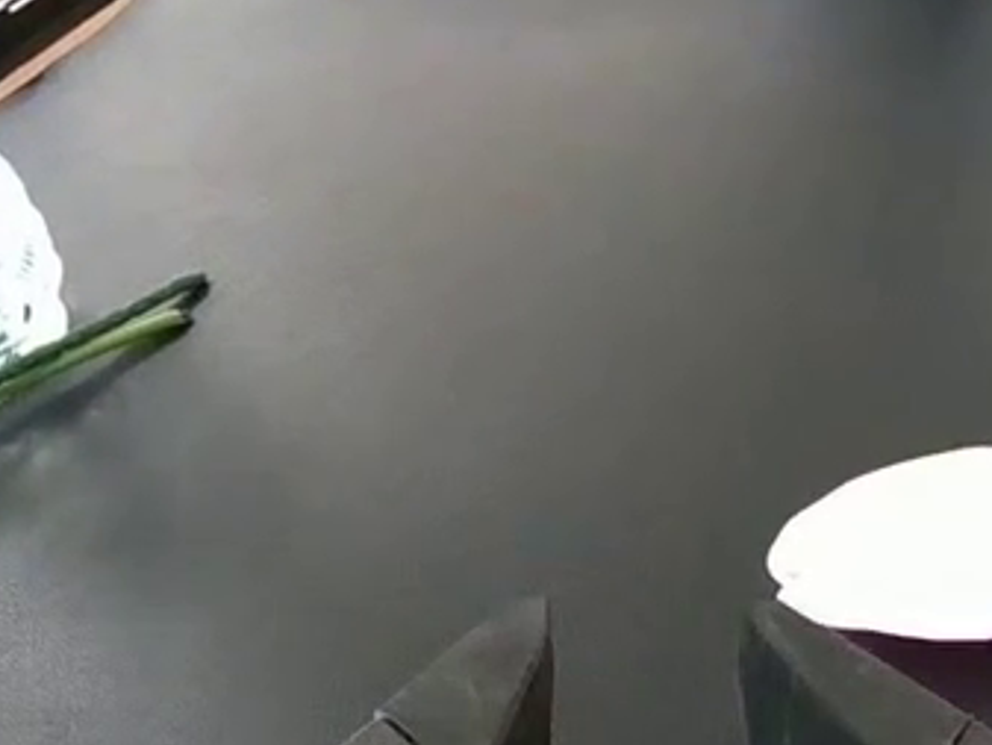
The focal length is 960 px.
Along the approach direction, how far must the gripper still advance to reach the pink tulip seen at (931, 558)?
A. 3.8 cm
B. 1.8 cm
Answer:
A.
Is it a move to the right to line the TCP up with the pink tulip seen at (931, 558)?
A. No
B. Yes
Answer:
B.
